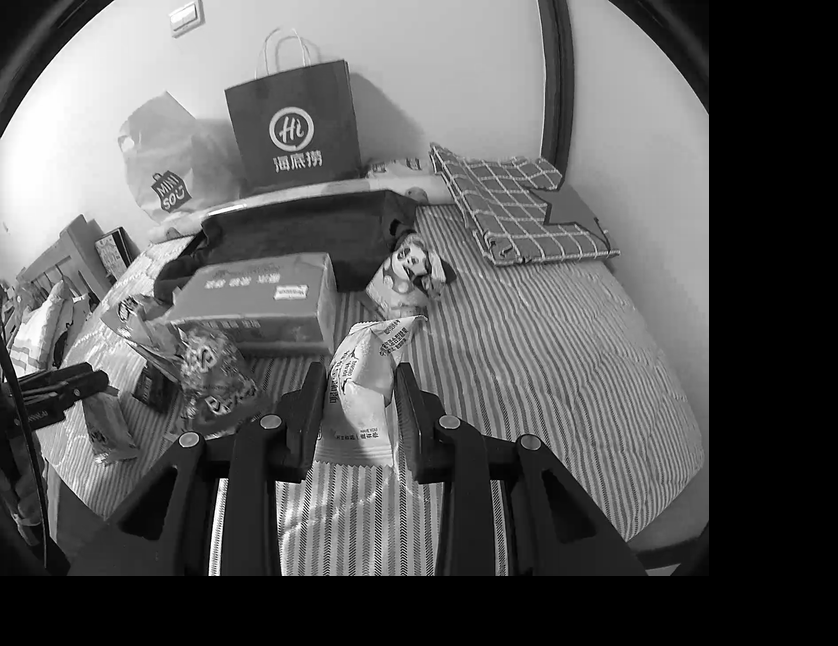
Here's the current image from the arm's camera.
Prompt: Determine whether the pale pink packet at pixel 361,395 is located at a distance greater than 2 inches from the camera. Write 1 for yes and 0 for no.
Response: 1

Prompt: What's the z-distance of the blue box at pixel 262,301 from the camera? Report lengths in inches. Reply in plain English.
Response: The blue box at pixel 262,301 sits about 8.1 inches away.

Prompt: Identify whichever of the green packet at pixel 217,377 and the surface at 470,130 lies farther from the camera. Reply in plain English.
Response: The surface at 470,130 is further.

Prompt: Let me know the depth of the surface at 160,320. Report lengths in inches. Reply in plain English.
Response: Estimated at 9.1 inches.

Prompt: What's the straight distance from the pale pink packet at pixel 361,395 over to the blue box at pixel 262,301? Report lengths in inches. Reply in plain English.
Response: About 5.5 inches apart.

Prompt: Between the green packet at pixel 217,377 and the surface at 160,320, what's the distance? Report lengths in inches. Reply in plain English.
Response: Best guess: 5.9 inches.

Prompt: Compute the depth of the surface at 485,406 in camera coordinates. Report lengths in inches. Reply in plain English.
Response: The surface at 485,406 sits about 7.1 inches away.

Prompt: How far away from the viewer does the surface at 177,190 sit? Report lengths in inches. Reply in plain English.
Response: That's 17.2 inches.

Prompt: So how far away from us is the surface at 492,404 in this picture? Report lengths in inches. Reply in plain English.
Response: Roughly 7.1 inches.

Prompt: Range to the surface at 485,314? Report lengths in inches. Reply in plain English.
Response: Estimated at 9.8 inches.

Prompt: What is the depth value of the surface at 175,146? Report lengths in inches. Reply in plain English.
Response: 14.5 inches or so.

